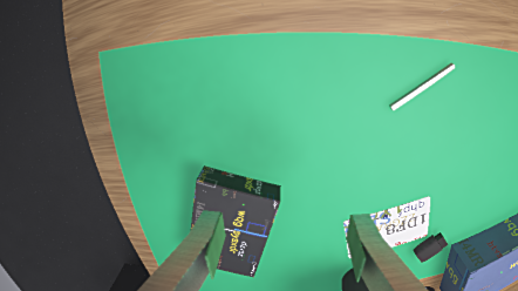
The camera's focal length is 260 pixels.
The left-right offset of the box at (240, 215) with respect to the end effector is 1.4 in to the left.
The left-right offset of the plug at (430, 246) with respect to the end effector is 5.8 in to the right.
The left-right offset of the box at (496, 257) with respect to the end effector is 9.0 in to the right.
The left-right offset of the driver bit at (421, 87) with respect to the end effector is 3.9 in to the right.
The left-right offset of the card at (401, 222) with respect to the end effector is 4.3 in to the right.
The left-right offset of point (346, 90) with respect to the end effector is 1.7 in to the right.
